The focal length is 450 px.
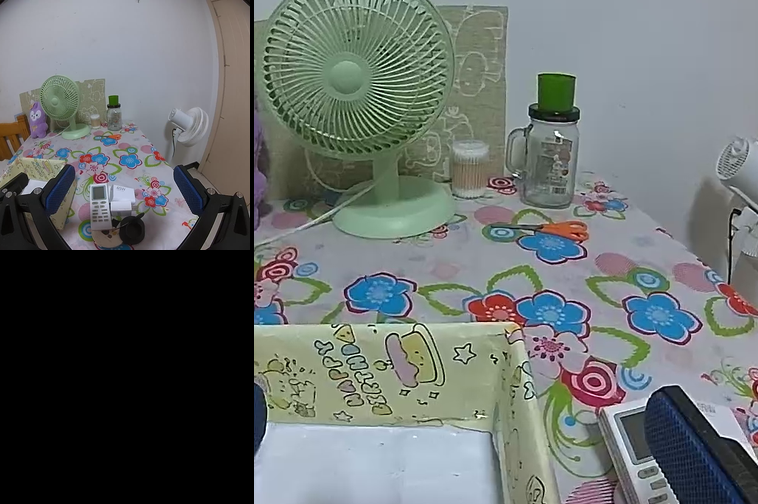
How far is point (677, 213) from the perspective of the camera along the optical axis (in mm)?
934

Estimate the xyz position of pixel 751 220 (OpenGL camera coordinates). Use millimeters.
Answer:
(482, 60, -792)

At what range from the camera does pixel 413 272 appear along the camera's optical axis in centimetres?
49.0

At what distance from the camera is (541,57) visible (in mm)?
683

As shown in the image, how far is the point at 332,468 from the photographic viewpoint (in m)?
0.26

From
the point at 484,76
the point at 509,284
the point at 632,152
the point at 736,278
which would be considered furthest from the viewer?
the point at 736,278

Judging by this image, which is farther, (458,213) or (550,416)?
(458,213)

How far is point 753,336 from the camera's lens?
1.356ft

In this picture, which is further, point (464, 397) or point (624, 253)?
point (624, 253)

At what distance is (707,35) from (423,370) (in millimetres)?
821

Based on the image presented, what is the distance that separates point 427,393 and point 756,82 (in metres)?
0.94

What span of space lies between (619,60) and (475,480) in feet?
2.29

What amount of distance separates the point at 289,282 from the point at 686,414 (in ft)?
1.51

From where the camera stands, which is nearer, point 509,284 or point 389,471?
point 389,471

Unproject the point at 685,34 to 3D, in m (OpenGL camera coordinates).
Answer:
(0.347, 0.403, -0.734)

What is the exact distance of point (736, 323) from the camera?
43.1 cm

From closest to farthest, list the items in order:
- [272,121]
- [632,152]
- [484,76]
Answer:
[272,121] < [484,76] < [632,152]

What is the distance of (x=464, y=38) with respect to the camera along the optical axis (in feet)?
2.08

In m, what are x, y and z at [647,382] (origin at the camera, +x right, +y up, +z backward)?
(0.120, -0.108, -0.357)

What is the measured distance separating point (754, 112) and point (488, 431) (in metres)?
0.92

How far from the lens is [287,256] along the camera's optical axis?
20.00 inches

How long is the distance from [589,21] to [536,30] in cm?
9.8

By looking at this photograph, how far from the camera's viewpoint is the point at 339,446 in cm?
27.8
